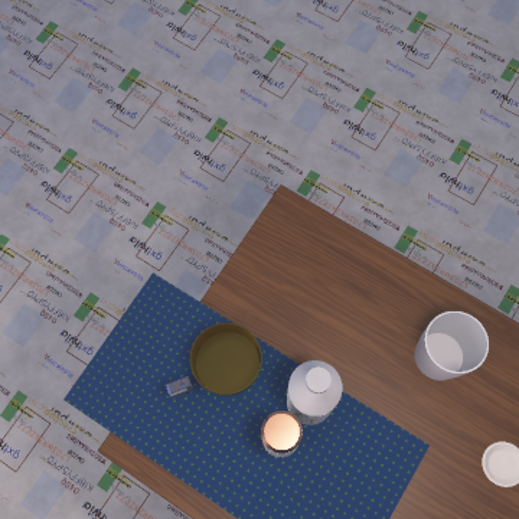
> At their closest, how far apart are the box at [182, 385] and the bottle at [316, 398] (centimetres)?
13.6
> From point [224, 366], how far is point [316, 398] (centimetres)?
22.7
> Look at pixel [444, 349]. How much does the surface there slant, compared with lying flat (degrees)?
0
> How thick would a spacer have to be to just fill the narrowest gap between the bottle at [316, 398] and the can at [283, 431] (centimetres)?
0.8
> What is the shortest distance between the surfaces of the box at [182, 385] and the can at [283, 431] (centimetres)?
11.8
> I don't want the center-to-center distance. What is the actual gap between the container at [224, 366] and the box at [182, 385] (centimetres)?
0.9
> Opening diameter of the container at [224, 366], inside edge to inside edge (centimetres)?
10.0
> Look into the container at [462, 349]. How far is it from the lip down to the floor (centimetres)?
10.5
